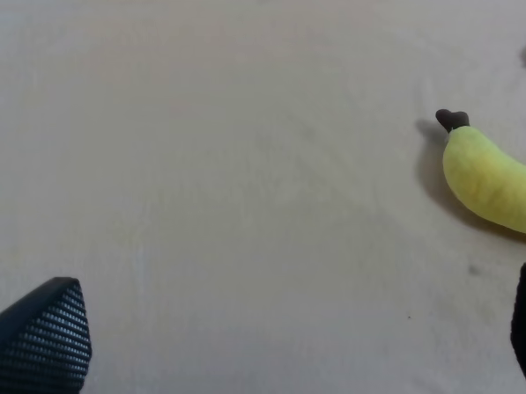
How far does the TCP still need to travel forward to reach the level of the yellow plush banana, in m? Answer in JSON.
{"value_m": 0.260}

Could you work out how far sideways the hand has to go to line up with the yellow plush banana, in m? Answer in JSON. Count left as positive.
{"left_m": -0.155}

